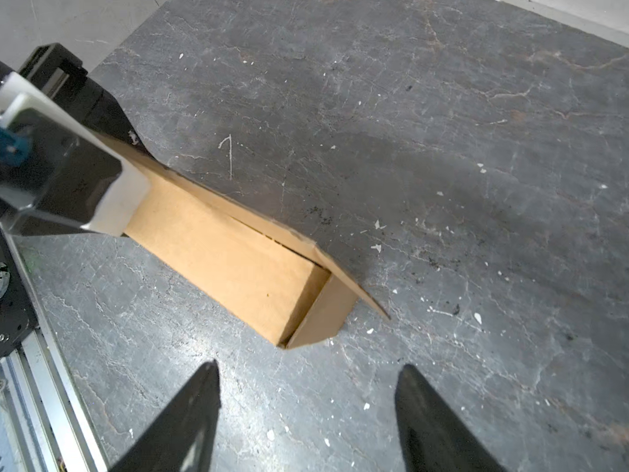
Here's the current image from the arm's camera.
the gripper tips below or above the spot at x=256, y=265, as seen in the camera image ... Below.
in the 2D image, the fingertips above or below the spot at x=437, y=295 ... Below.
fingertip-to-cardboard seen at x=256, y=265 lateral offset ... Left by 0.031 meters.
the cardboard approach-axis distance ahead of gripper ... 0.071 meters.
